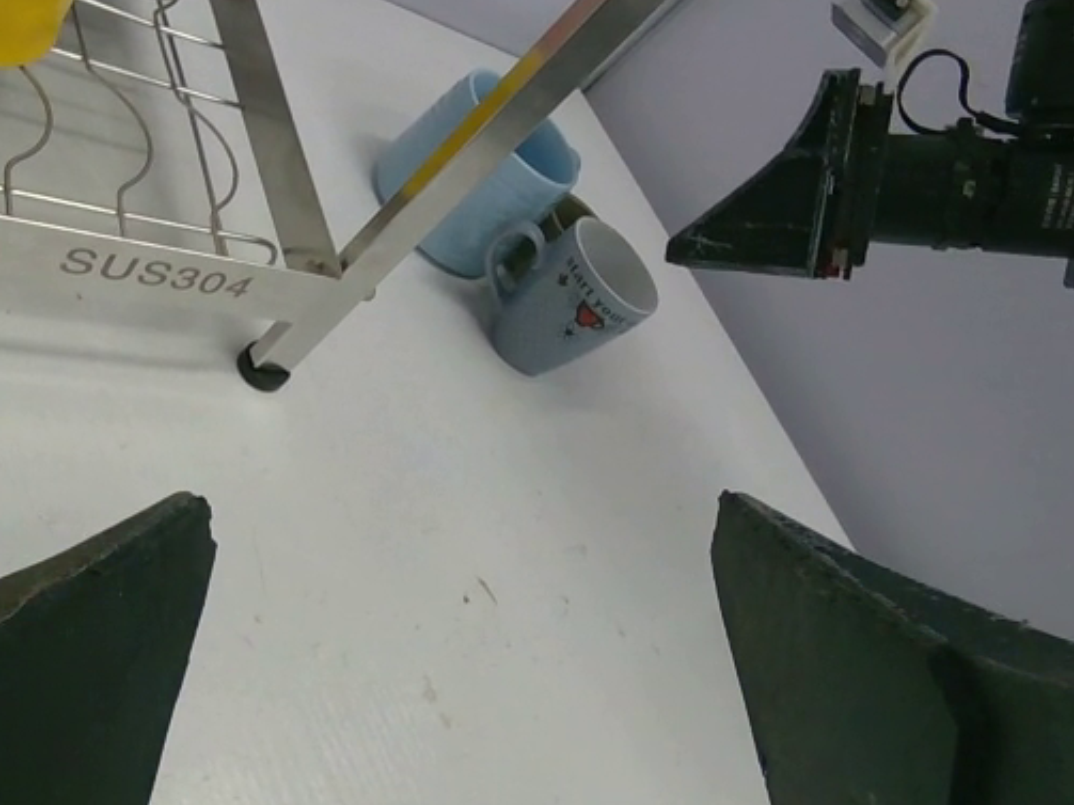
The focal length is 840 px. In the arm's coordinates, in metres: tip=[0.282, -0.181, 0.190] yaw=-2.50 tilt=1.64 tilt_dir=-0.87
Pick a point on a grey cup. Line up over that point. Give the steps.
Grey cup: pixel (575, 293)
Going straight down, the gripper lands at: (84, 779)
Offset right in the picture ≈ 0.151 m
Offset up in the picture ≈ 0.280 m
Picture right, in the arm's axes = (cos(yaw), sin(yaw)) = (cos(-2.50), sin(-2.50)) = (-0.801, -0.598)
Picture up, in the arm's axes = (-sin(yaw), cos(yaw)) = (0.598, -0.801)
Move = offset right × picture right + offset up × picture up = 0.151 × (-0.801, -0.598) + 0.280 × (0.598, -0.801) = (0.046, -0.315) m
Target = tip + move = (0.282, -0.181) + (0.046, -0.315) = (0.328, -0.496) m
Distance to move = √(0.046² + (-0.315)²) = 0.318 m
Lined up before moving (within 0.02 m)? 0.318 ≥ 0.02, so no
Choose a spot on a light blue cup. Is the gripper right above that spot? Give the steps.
Light blue cup: pixel (477, 218)
Going straight down, the gripper lands at: (84, 779)
Offset right in the picture ≈ 0.101 m
Offset up in the picture ≈ 0.335 m
Picture right, in the arm's axes = (cos(yaw), sin(yaw)) = (cos(-2.50), sin(-2.50)) = (-0.801, -0.598)
Picture up, in the arm's axes = (-sin(yaw), cos(yaw)) = (0.598, -0.801)
Move = offset right × picture right + offset up × picture up = 0.101 × (-0.801, -0.598) + 0.335 × (0.598, -0.801) = (0.119, -0.329) m
Target = tip + move = (0.282, -0.181) + (0.119, -0.329) = (0.401, -0.510) m
Distance to move = √(0.119² + (-0.329)²) = 0.350 m
Lined up (within 0.02 m)? 0.350 ≥ 0.02, so no
